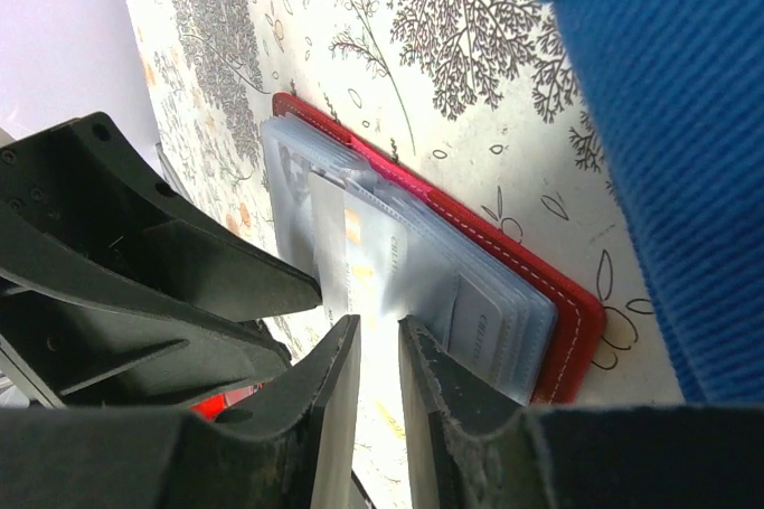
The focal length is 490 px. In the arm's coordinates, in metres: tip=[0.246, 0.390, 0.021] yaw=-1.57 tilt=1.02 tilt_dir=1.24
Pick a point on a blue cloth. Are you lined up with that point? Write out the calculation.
Blue cloth: pixel (711, 67)
Going straight down, the gripper lands at: (428, 301)
Gap right in the picture ≈ 0.075 m
Gap up in the picture ≈ 0.090 m
Picture right, in the arm's axes = (cos(yaw), sin(yaw)) = (cos(-1.57), sin(-1.57)) = (0.001, -1.000)
Picture up, in the arm's axes = (-sin(yaw), cos(yaw)) = (1.000, 0.001)
Move = gap right * picture right + gap up * picture up = 0.075 * (0.001, -1.000) + 0.090 * (1.000, 0.001) = (0.090, -0.075) m
Goal = tip + move = (0.246, 0.390) + (0.090, -0.075) = (0.336, 0.315) m
Length of the move = sqrt(0.090^2 + (-0.075)^2) = 0.117 m
Lined up (within 0.02 m)? 0.117 >= 0.02, so no
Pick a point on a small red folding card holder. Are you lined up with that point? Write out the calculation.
Small red folding card holder: pixel (581, 319)
Going straight down, the gripper lands at: (428, 301)
Gap right in the picture ≈ 0.053 m
Gap up in the picture ≈ 0.031 m (measured in the arm's xy plane; from this camera angle, the point appears below the landing spot)
Picture right, in the arm's axes = (cos(yaw), sin(yaw)) = (cos(-1.57), sin(-1.57)) = (0.001, -1.000)
Picture up, in the arm's axes = (-sin(yaw), cos(yaw)) = (1.000, 0.001)
Move = gap right * picture right + gap up * picture up = 0.053 * (0.001, -1.000) + 0.031 * (1.000, 0.001) = (0.031, -0.053) m
Goal = tip + move = (0.246, 0.390) + (0.031, -0.053) = (0.277, 0.337) m
Length of the move = sqrt(0.031^2 + (-0.053)^2) = 0.061 m
Lined up (within 0.02 m)? 0.061 >= 0.02, so no
